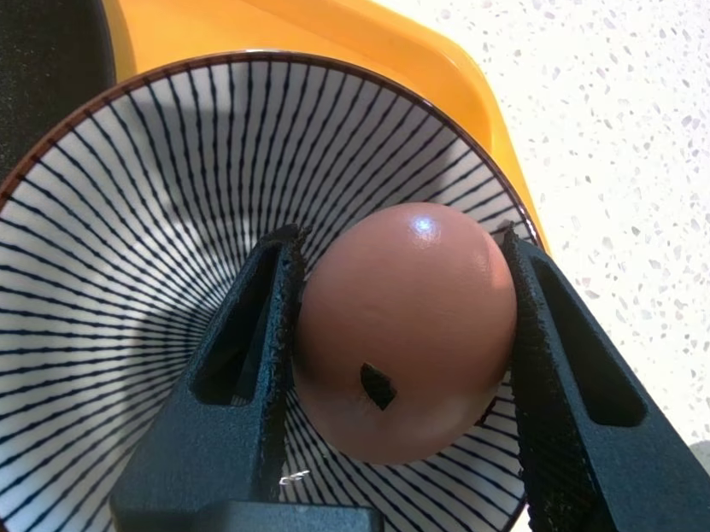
Q1. I'd like to know which is nearer the camera: the surface at (543, 211) or the pinkish-brown egg seen at (405, 334).
A1. The pinkish-brown egg seen at (405, 334) sits closer.

Q2. What depth does the camera see the blue-and-white striped bowl seen at (123, 267) at?
A2. The camera is 12.4 cm from the blue-and-white striped bowl seen at (123, 267).

Q3. Camera-to-surface at (602, 317) range?
A3. The camera is 20.3 cm from the surface at (602, 317).

Q4. What distance separates the blue-and-white striped bowl seen at (123, 267) from the surface at (602, 317)?
A4. It's about 16.5 cm.

Q5. Camera-to-surface at (453, 147) range?
A5. Roughly 12.3 cm.

Q6. Give me the depth of the surface at (132, 183).
A6. I'd estimate 11.7 cm.

